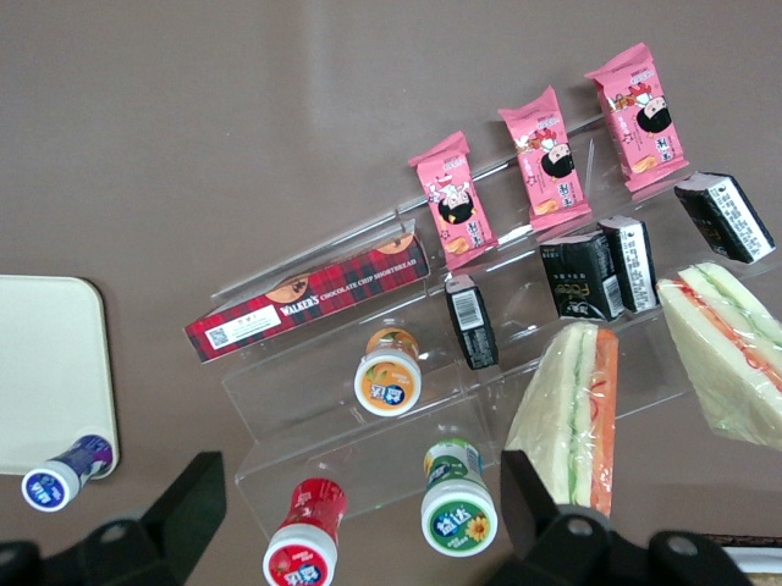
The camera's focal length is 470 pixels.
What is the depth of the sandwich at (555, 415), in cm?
36.4
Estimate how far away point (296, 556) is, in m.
0.355
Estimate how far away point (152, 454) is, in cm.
60.8
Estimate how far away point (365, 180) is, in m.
0.522
